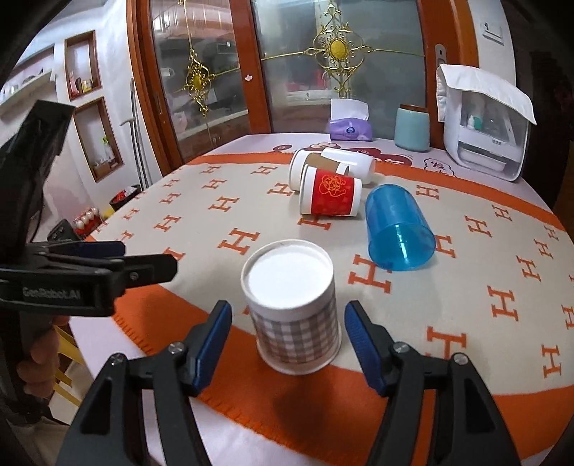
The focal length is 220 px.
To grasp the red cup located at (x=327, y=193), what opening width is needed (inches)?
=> approx. 3.0 inches
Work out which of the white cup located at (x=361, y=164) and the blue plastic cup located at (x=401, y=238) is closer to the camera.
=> the blue plastic cup
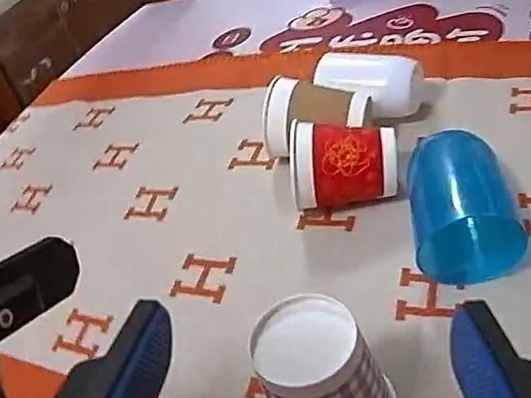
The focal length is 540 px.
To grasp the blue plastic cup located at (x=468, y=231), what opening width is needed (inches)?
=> approx. 2.6 inches
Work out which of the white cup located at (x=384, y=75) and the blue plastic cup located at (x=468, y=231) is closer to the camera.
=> the blue plastic cup
